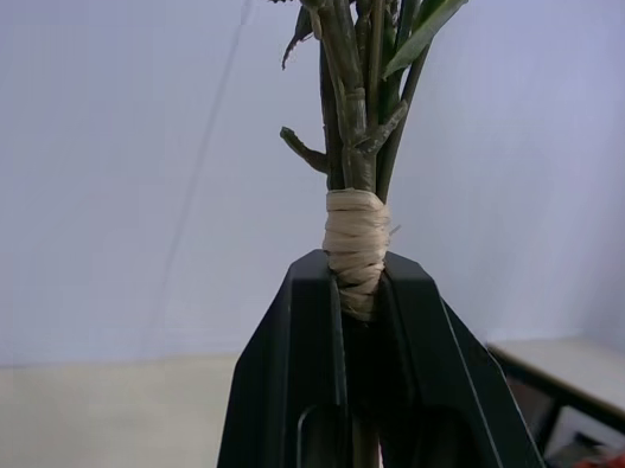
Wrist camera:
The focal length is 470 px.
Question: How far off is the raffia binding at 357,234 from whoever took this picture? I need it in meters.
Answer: I'd estimate 0.080 m.

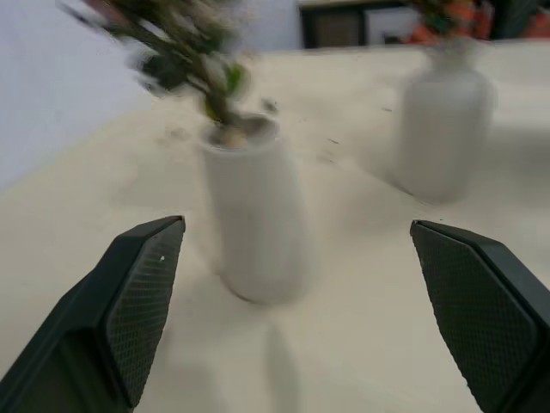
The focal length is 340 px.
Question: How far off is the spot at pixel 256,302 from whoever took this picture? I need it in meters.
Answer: I'd estimate 0.266 m.

